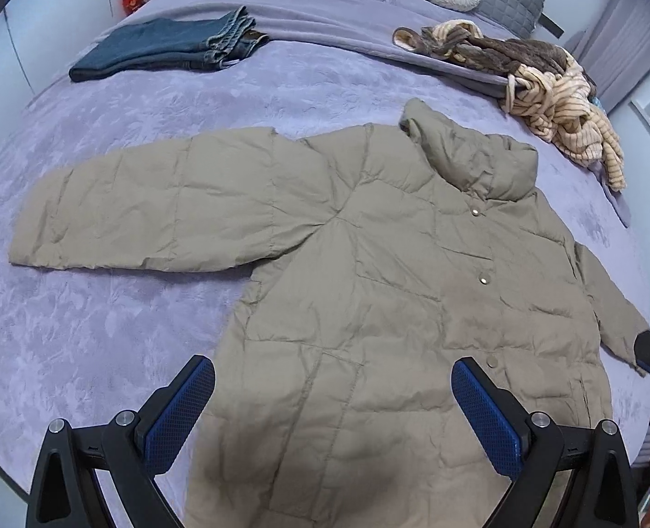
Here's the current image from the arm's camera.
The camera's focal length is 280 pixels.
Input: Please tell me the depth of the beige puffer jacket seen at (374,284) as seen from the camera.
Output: roughly 27.2 centimetres
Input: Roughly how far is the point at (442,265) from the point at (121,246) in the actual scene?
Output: roughly 35.2 centimetres
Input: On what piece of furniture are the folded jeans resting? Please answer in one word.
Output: Bed
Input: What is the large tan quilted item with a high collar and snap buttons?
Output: A puffer jacket
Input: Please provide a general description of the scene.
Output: A beige puffer jacket is spread out on a bed with a lavender cover. Folded blue denim lies near the upper left, and a bundle of brown and cream striped fabric lies near the upper right. Two black gripper fingers with blue pads are visible in the lower part of the view.
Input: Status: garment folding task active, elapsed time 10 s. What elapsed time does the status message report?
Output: The reported elapsed time is 10 s.
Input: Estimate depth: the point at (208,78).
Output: roughly 36.9 centimetres
